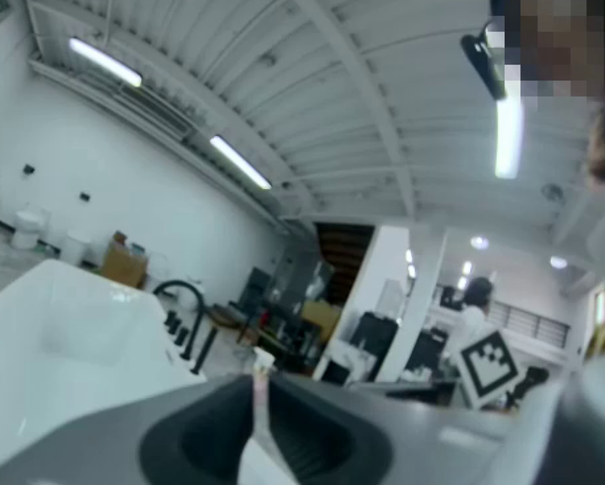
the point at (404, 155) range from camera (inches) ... 85.6
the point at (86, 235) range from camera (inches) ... 77.2
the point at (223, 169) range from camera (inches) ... 154.1
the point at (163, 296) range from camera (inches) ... 112.8
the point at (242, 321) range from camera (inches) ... 139.9
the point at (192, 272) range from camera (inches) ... 138.4
